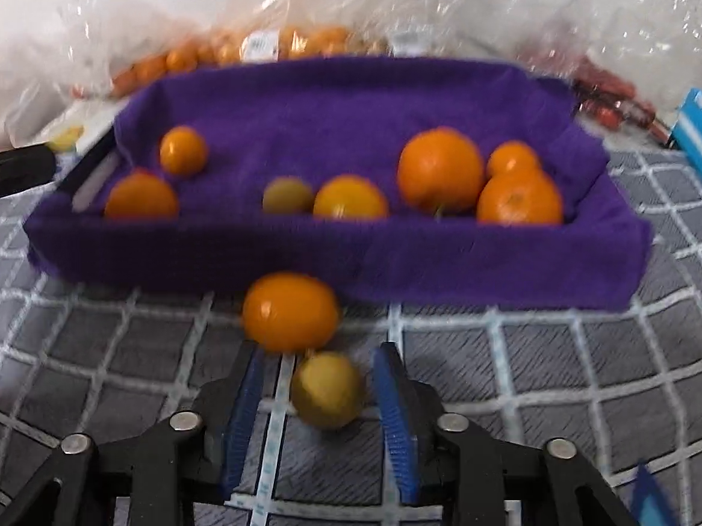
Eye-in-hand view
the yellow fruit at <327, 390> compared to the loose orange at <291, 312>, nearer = The yellow fruit
